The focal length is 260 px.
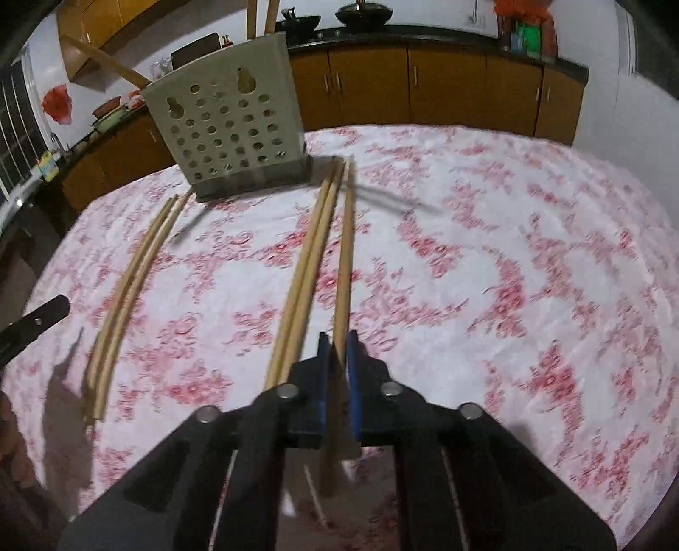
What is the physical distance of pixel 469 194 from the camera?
0.196m

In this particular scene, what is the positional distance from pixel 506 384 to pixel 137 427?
212 millimetres

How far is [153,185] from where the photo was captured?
312 millimetres

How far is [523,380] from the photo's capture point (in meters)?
0.100

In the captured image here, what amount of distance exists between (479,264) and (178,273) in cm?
21.9

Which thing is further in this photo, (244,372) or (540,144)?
(540,144)

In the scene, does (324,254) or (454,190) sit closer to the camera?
(324,254)

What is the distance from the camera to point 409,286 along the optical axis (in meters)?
0.146

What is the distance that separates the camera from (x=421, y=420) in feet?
0.212

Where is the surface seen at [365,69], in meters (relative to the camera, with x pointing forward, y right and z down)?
(0.944, 0.130, -0.981)

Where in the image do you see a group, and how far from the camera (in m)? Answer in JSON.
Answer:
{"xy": [310, 271], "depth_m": 0.159}

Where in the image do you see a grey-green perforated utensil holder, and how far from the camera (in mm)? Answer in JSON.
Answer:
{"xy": [231, 136], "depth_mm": 191}

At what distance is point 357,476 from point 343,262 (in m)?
0.121

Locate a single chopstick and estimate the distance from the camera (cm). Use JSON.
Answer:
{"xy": [345, 254], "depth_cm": 16.6}

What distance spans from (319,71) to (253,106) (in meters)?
1.155

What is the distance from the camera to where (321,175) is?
23.5cm

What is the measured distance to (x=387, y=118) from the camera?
114.8cm

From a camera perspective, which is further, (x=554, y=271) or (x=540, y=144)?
(x=540, y=144)

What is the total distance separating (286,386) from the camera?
79mm

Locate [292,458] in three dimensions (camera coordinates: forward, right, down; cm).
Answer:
(9.6, -2.1, 8.3)
